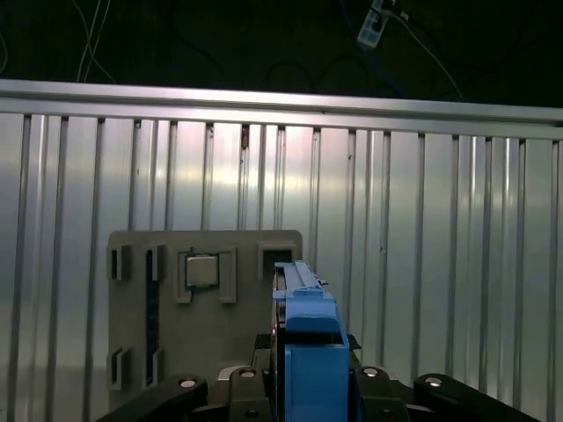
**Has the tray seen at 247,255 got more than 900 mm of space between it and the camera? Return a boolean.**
False

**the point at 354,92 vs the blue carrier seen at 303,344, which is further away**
point at 354,92

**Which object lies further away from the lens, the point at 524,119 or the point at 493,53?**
point at 493,53

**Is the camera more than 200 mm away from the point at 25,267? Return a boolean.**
True

